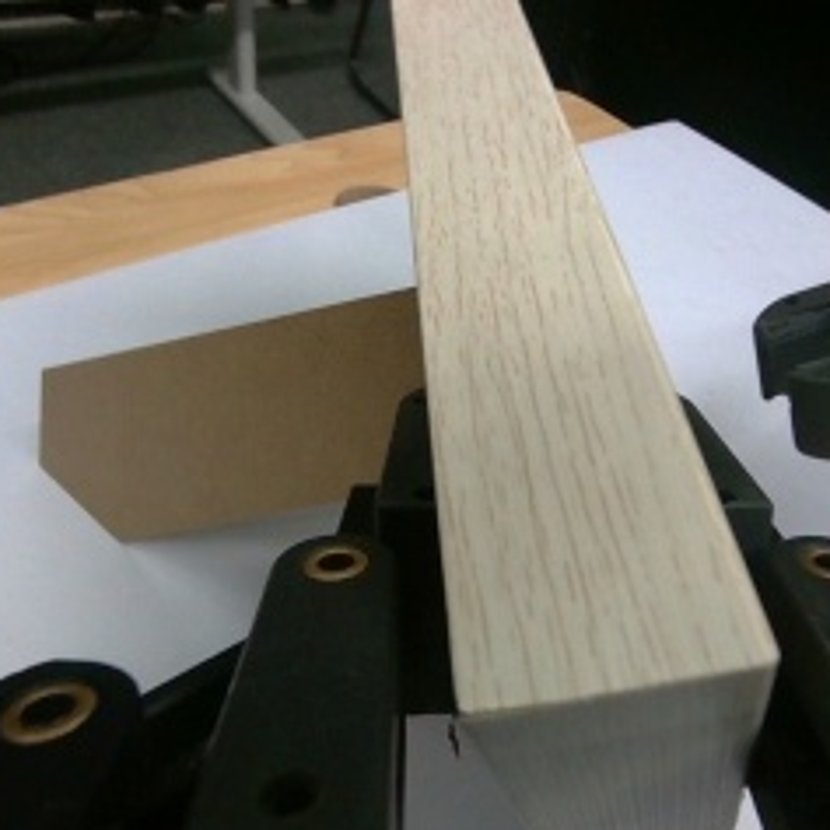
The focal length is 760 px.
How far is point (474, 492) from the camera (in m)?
0.072
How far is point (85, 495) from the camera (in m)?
0.252
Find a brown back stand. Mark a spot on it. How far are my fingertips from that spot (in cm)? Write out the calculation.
Where the fingertips would meet: pixel (534, 471), depth ≈ 11.4 cm
Brown back stand: pixel (232, 429), depth ≈ 23.3 cm
Forward = object depth − fingertip depth = 23.3 − 11.4 = 11.9 cm
Right of the fingertips ≈ -8.2 cm
Down from the fingertips ≈ -0.5 cm
Straight-line distance = √(forward² + right² + down²) = √(11.9² + (-8.2)² + (-0.5)²) = 14.5 cm
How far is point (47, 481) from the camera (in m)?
0.266
